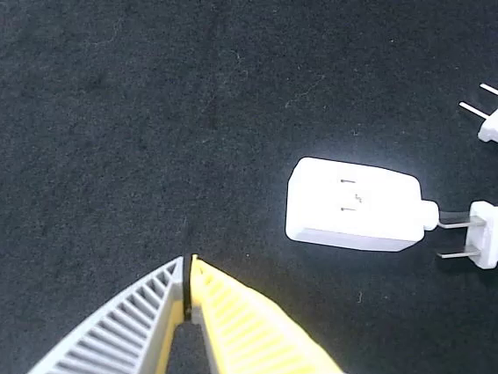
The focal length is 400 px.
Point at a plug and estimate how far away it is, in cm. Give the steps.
Location: (342, 204)
Opposite edges: (287, 196), (438, 218)
Size in the image = √((438 − 287)² + (218 − 196)²) = 153 px
True size ≈ 5.8 cm
Depth = focal length × true size ÷ size in the image = 400 × 5.8 ÷ 153 = 15.2 cm
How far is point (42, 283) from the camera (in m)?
0.168
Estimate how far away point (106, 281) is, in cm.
16.6
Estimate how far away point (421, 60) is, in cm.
19.5
